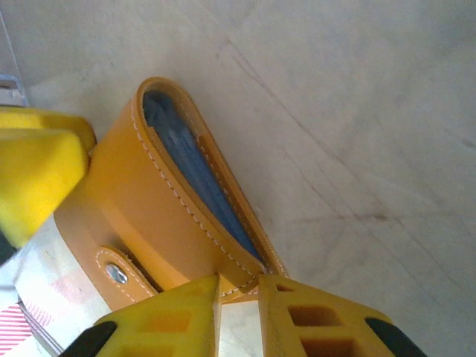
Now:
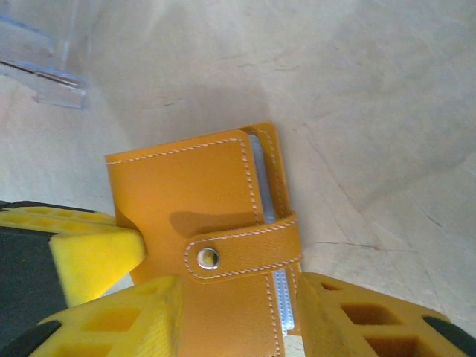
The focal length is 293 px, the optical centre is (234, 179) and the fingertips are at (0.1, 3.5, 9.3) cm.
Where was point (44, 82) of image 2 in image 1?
out of view
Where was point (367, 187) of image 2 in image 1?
[342, 115]
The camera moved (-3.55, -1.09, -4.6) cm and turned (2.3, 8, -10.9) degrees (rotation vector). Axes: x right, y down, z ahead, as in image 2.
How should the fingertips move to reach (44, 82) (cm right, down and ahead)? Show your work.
Match in image 1: out of view, so can't triangulate
Depth ≈ 20.0 cm
Right of the camera ≈ -13.1 cm
Down from the camera ≈ -6.7 cm
Offset = (right, down, depth) − fingertips = (-13.1, -6.7, 20.0) − (0.1, 3.5, 9.3) = (-13.2, -10.2, 10.7) cm
Is that point where the fingertips would close? no
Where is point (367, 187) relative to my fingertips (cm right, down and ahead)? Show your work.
Match in image 1: (342, 115)
Lens distortion: small
Corrected for the turn = (342, 115) rotated by (-2.3, -8, 10.9) degrees = (306, 146)
Parallax in x = 306 − 367 = -61 px
Pixels from centre = 306 − 234 = 72 px
Depth = (focal length × move right − pixels from centre × move ahead) ÷ parallax = (293 × (-3.55) − 72 × (-4.6)) ÷ (-61) = (-1040.15 − (-331.2)) ÷ (-61) = -708.95 ÷ (-61) = 11.6 cm
Right of the camera = (x − centre x) × depth ÷ focal length = (367 − 234) × 11.6 ÷ 293 = 5.3 cm
Down from the camera = (y − centre y) × depth ÷ focal length = (187 − 179) × 11.6 ÷ 293 = 0.3 cm
Offset = (right, down, depth) − fingertips = (5.3, 0.3, 11.6) − (0.1, 3.5, 9.3) = (5.2, -3.2, 2.3) cm
Is that point where the fingertips would close? no
